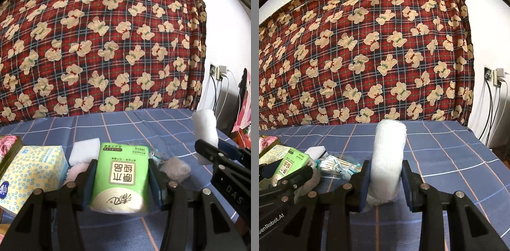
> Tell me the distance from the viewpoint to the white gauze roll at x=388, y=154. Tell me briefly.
Roughly 10.7 centimetres.
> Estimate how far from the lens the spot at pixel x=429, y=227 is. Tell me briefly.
The spot at pixel x=429, y=227 sits about 3.8 centimetres away.
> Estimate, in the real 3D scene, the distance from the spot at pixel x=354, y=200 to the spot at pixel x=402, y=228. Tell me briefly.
Close to 11.2 centimetres.
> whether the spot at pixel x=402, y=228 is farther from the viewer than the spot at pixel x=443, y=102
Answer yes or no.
No.
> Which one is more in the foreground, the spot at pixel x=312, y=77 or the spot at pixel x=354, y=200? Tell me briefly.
I'd say the spot at pixel x=354, y=200.
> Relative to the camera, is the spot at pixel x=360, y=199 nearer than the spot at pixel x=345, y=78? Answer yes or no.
Yes.
